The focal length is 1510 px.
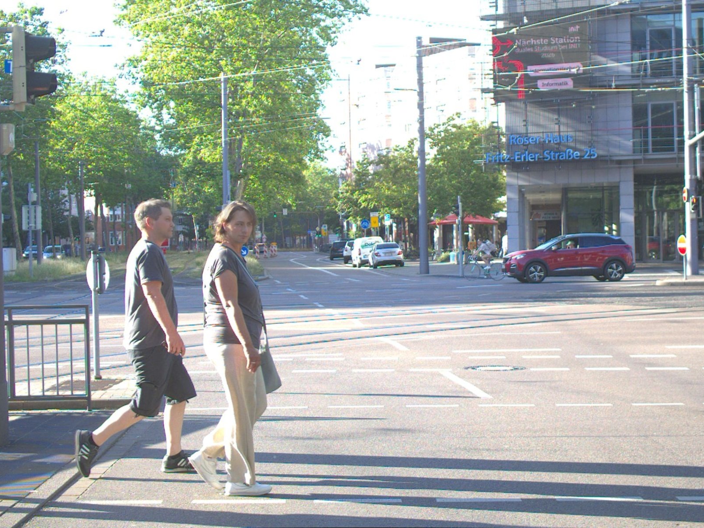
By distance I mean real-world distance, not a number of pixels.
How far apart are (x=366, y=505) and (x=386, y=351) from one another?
1228cm

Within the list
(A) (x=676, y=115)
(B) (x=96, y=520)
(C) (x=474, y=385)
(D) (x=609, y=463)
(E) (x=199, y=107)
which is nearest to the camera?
(B) (x=96, y=520)

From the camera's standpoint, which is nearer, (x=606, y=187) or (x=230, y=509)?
(x=230, y=509)

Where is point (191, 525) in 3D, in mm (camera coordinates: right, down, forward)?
(-883, 1425, 8290)

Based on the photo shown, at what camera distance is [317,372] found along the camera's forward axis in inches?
707

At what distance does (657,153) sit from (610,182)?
289 cm

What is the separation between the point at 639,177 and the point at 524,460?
5713cm

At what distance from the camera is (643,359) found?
19.5 metres

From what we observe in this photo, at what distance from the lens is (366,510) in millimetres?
8719

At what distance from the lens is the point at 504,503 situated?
8.98 meters

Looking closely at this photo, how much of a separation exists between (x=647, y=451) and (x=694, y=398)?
3905 millimetres

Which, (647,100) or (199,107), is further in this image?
(199,107)

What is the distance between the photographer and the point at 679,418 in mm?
13188

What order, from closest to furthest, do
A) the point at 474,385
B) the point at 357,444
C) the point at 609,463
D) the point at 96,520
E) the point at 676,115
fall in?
the point at 96,520 → the point at 609,463 → the point at 357,444 → the point at 474,385 → the point at 676,115

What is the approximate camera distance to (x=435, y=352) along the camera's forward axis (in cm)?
2107

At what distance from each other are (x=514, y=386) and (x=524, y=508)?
7.53m

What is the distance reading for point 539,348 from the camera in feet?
69.6

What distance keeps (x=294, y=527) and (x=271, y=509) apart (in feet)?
1.96

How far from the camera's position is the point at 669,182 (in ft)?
234

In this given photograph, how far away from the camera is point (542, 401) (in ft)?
48.0

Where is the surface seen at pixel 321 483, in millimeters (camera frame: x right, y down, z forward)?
(-196, 1397, 9674)

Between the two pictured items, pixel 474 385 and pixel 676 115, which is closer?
pixel 474 385

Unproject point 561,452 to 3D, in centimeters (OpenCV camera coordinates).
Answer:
(156, 139, 1124)
